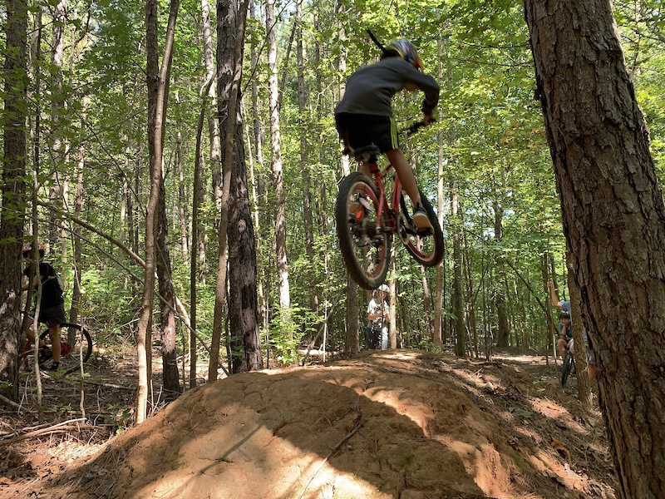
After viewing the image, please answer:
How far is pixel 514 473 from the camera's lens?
303cm

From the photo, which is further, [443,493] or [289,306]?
[289,306]

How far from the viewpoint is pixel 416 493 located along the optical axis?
8.68 feet

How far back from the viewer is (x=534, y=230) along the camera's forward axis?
9586mm

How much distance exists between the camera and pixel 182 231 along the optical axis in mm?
18844

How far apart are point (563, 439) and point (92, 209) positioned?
15262 millimetres

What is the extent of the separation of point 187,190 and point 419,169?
16.9 metres

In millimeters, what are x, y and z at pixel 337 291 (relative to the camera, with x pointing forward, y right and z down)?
(13359, 175, 1356)

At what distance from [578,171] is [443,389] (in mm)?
2272

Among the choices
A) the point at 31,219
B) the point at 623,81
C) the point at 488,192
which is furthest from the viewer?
the point at 488,192

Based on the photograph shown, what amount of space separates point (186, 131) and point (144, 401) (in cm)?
1274

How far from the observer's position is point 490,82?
5.51 metres

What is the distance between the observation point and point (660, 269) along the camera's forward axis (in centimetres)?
183

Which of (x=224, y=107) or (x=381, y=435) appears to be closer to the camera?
(x=381, y=435)

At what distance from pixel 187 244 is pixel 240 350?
666 inches

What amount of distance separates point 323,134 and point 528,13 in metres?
7.53

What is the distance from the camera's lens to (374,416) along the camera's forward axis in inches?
128

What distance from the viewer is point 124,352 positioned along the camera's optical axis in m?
10.6

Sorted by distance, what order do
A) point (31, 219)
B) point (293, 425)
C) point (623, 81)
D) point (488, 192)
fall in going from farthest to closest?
point (488, 192) → point (31, 219) → point (293, 425) → point (623, 81)

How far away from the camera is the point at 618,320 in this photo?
1.85 metres

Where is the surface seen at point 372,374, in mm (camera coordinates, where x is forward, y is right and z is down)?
(3824, 373, 1157)

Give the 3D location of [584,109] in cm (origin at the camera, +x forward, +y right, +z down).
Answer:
(200, 122, -68)

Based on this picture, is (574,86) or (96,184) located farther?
(96,184)
